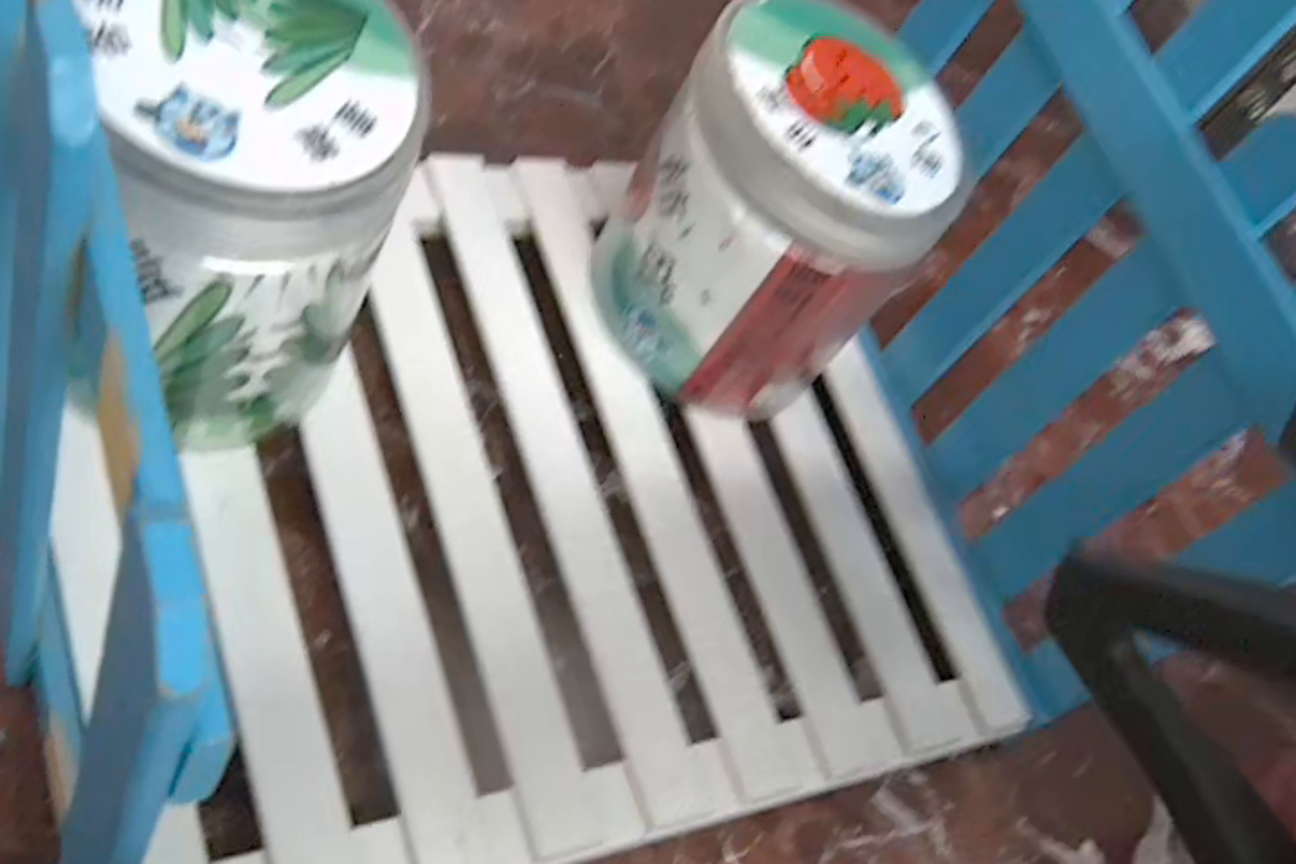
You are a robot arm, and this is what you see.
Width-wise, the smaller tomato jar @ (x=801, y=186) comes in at 7.8 cm.
